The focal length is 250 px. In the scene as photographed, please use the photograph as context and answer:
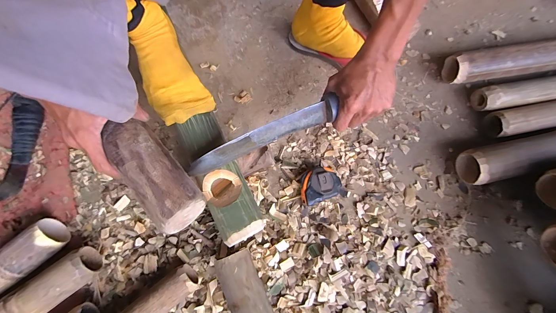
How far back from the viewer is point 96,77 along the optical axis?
0.791 feet

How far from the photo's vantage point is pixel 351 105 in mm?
334

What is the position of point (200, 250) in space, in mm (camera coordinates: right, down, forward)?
(-128, 156, 417)

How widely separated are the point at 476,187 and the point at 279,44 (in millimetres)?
465

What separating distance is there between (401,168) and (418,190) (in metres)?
0.048

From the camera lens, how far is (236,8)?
563mm

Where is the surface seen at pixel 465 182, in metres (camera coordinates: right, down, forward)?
(0.326, 0.046, 0.438)

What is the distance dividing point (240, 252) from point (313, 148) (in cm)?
22.4

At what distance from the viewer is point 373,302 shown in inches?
15.65

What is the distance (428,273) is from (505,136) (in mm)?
272

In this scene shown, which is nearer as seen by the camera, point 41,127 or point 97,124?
point 97,124

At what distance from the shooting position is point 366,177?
0.458 m

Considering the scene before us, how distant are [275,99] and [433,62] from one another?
0.333m

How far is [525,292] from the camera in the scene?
0.395 metres

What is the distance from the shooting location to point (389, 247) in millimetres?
419

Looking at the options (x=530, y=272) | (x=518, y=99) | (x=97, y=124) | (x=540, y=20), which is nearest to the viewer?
(x=97, y=124)

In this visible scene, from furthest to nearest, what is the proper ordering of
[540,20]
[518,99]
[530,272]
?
[540,20], [518,99], [530,272]

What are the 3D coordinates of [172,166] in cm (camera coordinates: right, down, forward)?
(-13.7, 1.4, 32.8)

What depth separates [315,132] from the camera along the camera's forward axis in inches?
19.10

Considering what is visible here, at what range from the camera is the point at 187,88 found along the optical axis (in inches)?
15.35

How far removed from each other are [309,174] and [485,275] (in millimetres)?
322

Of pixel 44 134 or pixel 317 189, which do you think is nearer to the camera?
pixel 317 189

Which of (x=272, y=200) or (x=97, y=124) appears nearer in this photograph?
(x=97, y=124)
